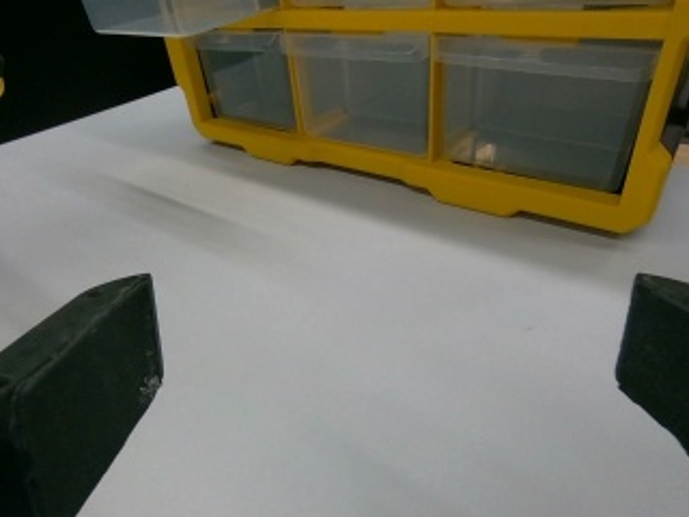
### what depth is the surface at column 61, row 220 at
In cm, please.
About 36.3 centimetres

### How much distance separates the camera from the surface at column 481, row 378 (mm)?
About 197 millimetres

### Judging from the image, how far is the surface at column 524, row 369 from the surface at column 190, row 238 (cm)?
About 22.7 centimetres

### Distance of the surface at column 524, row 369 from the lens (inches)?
About 7.8 inches

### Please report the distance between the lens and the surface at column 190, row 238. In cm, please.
About 32.0 centimetres

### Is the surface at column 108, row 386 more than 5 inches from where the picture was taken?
No

